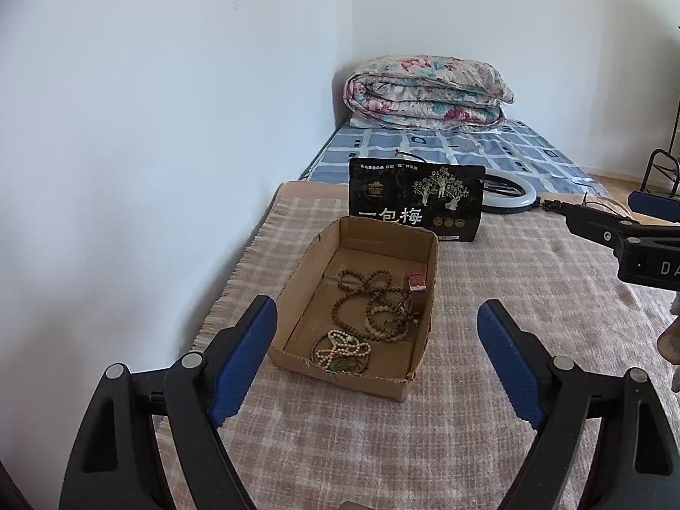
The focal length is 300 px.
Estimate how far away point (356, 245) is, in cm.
49.3
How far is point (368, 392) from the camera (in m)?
0.28
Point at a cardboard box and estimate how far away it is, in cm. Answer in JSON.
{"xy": [363, 245], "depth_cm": 49.0}
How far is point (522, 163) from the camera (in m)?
0.94
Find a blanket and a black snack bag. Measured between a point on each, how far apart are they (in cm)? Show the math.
Blanket: at (393, 91), depth ≈ 114.4 cm
Black snack bag: at (435, 197), depth ≈ 50.0 cm
Difference across the image ≈ 50.0 cm
Depth difference = 114.4 - 50.0 = 64.4 cm
Distance = sqrt(difference across the image^2 + depth difference^2) = sqrt(50.0^2 + 64.4^2) = 81.5 cm
